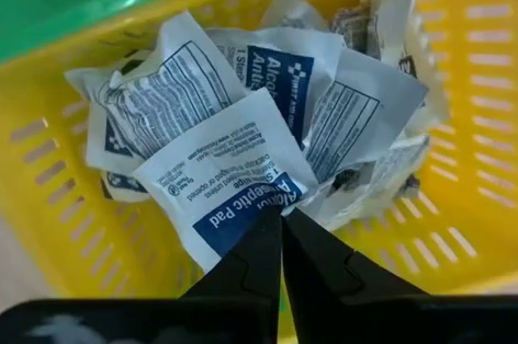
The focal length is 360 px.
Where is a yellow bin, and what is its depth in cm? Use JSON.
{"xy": [464, 239], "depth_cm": 13.2}
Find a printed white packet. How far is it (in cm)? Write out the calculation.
Position in the image: (369, 102)
Endpoints: (334, 176), (386, 66)
Size in pixels = √((386 − 334)² + (176 − 66)²) = 122 px
Actual size ≈ 3.3 cm
Depth = focal length × actual size / size in pixels = 360 × 3.3 / 122 = 9.7 cm
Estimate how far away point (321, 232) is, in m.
0.089
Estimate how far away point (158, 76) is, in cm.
9.6
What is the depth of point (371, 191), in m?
0.133
